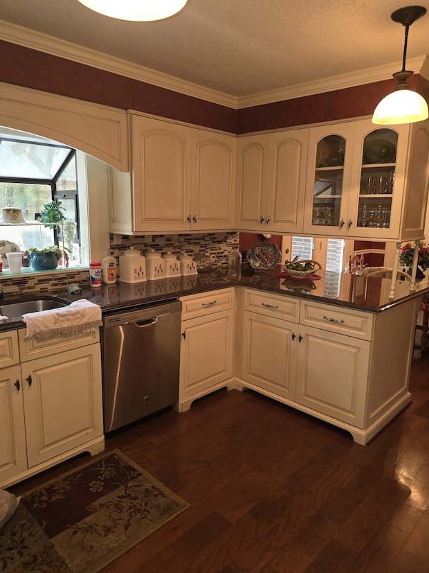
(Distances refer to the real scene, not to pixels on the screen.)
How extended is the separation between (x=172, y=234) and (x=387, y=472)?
222cm

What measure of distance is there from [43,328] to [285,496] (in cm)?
153

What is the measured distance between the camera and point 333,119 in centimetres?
290

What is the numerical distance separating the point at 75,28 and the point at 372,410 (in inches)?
114

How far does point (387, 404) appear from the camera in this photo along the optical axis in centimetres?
277

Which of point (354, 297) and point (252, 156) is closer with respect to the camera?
point (354, 297)

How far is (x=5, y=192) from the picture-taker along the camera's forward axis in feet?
8.73

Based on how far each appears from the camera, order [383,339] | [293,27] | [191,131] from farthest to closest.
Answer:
[191,131]
[383,339]
[293,27]

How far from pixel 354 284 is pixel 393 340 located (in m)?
0.52

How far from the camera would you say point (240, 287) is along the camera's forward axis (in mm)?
3116

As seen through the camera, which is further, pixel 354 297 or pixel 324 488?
pixel 354 297

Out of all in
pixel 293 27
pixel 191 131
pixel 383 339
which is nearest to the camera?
pixel 293 27

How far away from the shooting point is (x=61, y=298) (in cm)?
245

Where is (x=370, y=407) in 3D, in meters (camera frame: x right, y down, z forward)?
(1.01, 0.78, 2.55)

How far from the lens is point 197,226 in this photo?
10.6 ft

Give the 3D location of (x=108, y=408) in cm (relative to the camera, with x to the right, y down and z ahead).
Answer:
(-66, 75, 245)

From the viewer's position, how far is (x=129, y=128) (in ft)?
8.89

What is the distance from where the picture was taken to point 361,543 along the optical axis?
1804mm

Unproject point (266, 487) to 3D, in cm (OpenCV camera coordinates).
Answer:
(28, 109, 216)

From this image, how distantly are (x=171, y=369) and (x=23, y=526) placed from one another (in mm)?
1216

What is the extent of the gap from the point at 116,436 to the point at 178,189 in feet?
5.95

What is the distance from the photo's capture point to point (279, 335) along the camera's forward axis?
2925mm

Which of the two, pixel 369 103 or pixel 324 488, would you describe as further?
pixel 369 103
